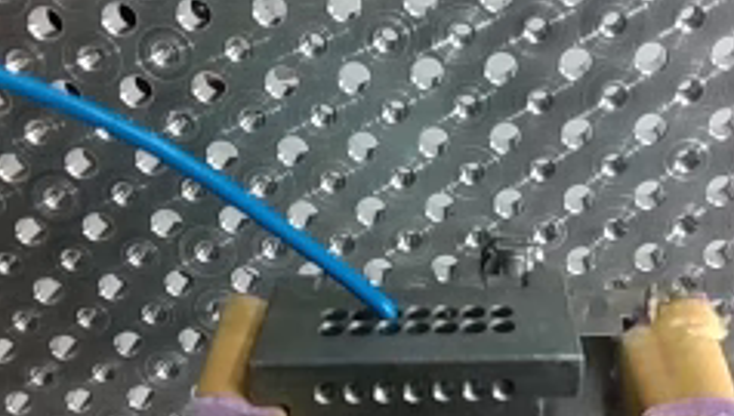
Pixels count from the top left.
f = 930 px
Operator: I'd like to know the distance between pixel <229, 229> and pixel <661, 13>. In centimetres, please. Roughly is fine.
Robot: Looks like 14 cm.
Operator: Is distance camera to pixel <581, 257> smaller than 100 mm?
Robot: no
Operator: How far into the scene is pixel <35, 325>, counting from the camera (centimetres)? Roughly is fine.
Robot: The depth is 30 cm.
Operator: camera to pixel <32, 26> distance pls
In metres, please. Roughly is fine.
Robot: It's 0.26 m away.
